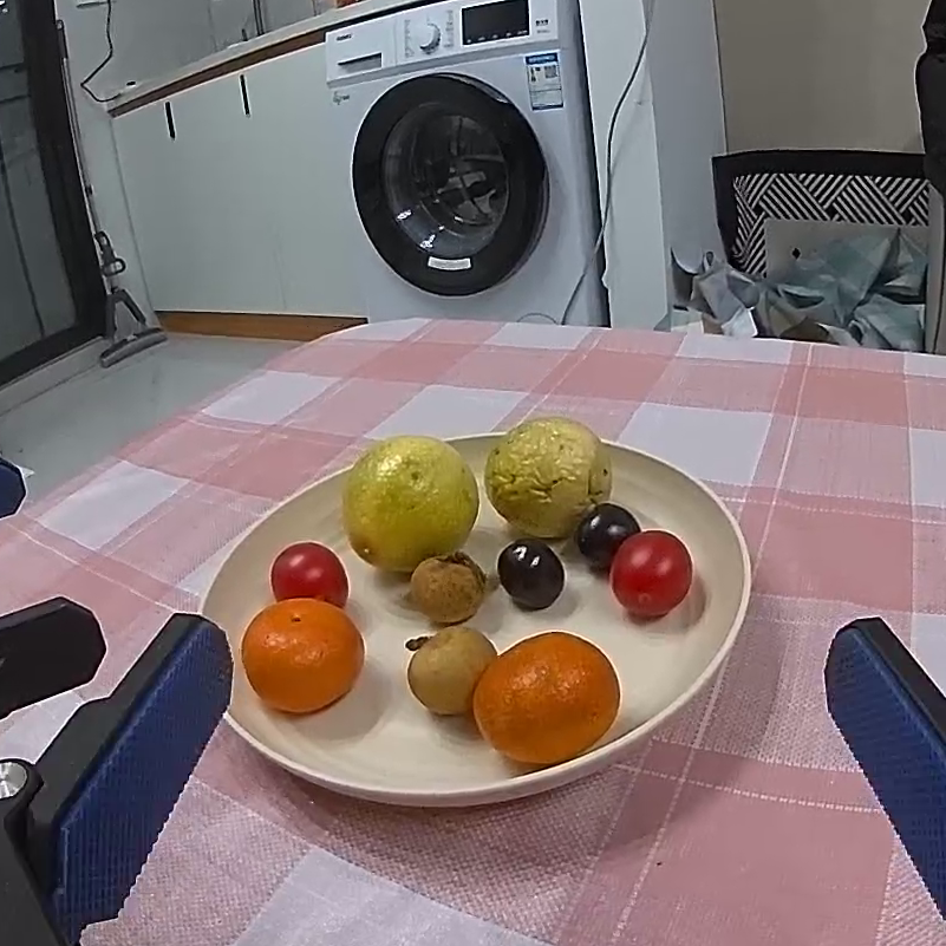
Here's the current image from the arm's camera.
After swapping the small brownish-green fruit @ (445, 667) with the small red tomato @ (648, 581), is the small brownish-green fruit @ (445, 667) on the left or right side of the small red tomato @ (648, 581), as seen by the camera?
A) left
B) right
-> B
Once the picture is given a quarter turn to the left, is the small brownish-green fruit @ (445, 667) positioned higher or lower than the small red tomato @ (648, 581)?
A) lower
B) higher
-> A
